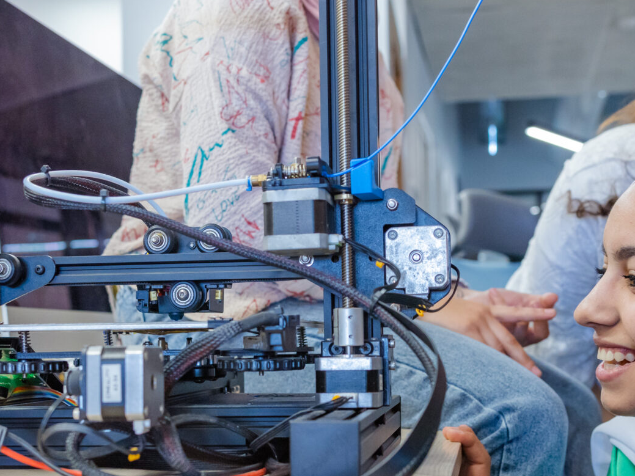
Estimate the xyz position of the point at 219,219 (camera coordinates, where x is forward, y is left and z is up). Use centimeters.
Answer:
(93, 10, 2)

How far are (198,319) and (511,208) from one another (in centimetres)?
270

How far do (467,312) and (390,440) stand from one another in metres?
0.55

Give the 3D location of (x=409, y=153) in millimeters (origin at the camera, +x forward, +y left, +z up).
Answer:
(3349, -342, 308)

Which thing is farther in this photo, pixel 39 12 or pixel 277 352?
pixel 39 12

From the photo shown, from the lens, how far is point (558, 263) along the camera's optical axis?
163 centimetres

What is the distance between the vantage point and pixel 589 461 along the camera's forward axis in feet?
4.45

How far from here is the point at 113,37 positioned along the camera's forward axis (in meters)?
4.40

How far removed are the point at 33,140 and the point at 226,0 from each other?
30cm

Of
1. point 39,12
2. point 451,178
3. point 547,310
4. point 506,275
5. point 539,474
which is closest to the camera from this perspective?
point 539,474

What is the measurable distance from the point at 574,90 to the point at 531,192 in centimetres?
155

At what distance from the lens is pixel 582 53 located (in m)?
5.99

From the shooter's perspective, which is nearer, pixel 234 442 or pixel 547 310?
pixel 234 442

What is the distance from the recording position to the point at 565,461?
123 cm

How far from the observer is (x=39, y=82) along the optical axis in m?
1.18

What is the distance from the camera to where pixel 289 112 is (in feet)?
3.43

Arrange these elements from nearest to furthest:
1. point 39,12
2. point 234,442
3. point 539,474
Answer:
point 234,442
point 539,474
point 39,12

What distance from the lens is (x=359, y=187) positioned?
2.24ft

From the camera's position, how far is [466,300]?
1190 millimetres

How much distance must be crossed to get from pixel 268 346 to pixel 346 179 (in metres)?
0.14

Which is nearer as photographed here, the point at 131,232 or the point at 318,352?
the point at 318,352

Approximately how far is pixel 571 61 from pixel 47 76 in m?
5.45

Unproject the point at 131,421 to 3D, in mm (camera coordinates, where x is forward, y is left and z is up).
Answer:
(526, 111, -110)
